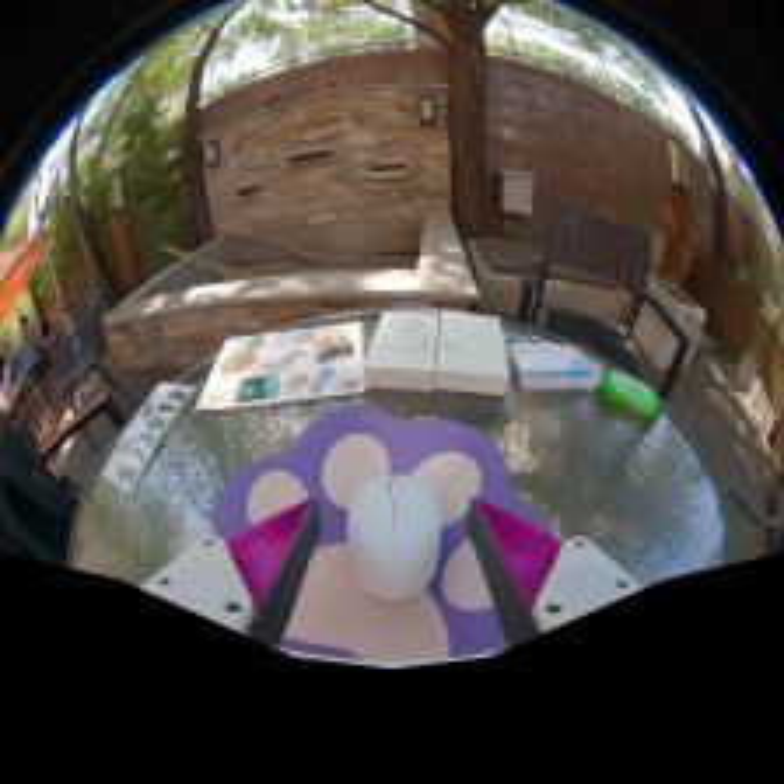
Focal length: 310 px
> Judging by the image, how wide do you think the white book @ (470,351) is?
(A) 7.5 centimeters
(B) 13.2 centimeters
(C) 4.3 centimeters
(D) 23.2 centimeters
(A) 7.5 centimeters
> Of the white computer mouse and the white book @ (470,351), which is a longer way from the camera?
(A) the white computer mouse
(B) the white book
(B) the white book
